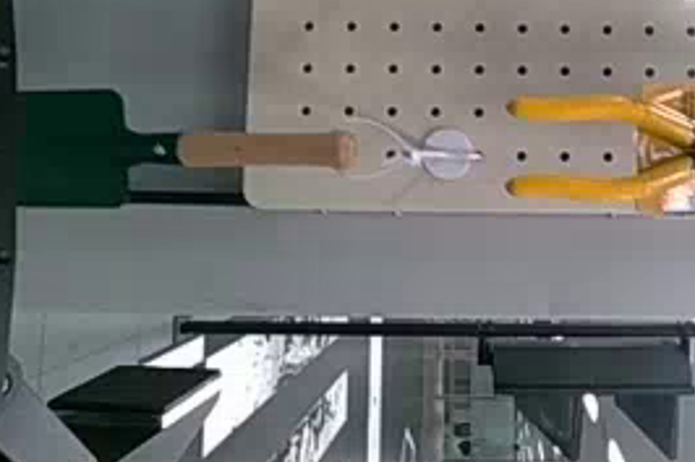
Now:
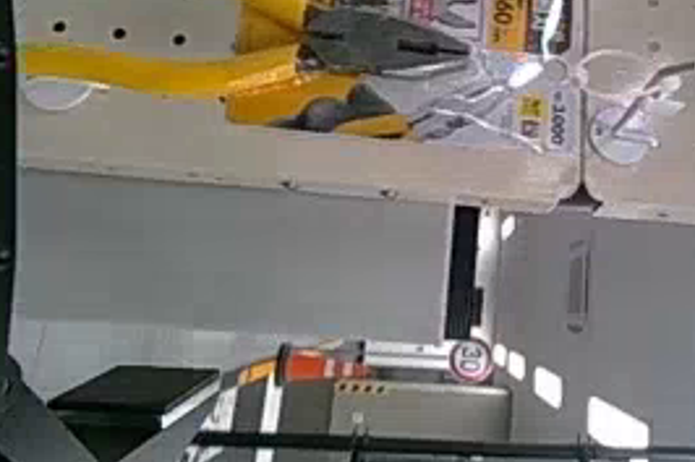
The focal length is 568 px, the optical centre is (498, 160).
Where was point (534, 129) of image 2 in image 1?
out of view
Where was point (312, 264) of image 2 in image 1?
[627, 268]
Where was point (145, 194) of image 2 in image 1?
[502, 225]
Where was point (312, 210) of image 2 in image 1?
[622, 228]
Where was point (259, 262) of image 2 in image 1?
[590, 269]
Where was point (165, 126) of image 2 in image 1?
hidden
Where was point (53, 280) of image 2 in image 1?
[451, 290]
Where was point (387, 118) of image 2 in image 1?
out of view
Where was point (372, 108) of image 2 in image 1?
out of view
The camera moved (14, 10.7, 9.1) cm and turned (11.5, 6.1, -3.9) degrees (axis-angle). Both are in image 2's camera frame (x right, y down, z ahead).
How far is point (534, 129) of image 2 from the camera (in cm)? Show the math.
Match in image 1: out of view, so can't triangulate
Depth: about 22.4 cm
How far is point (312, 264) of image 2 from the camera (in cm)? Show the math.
Match in image 1: (627, 268)
Lens distortion: small
With the camera's turn undone = (627, 268) rotated by (-11.5, -6.1, 3.9) degrees = (559, 396)
Shift in x = 559 - 312 = 247 px
Pixels from centre = 559 - 498 = 61 px
Depth = (focal length * move right - pixels from centre * move ahead) / shift = (568 * 14 - 61 * 9.1) / 247 = (7952 - 555.1) / 247 = 7396.9 / 247 = 29.9 cm
